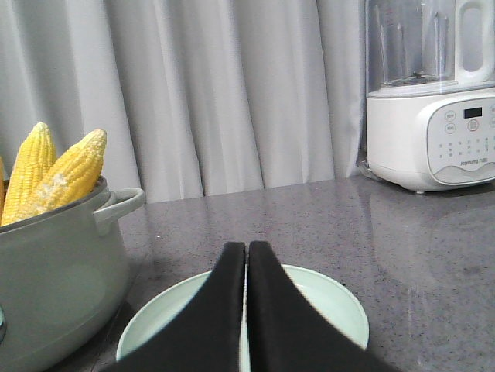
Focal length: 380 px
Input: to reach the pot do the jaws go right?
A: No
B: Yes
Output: A
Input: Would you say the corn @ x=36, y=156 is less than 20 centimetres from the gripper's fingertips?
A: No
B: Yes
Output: A
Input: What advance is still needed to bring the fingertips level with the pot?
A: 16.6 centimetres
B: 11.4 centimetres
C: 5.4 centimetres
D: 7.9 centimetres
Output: A
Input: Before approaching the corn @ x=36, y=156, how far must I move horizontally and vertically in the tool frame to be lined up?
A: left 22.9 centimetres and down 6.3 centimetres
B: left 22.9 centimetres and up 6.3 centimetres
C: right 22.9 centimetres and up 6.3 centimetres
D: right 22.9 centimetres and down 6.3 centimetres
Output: A
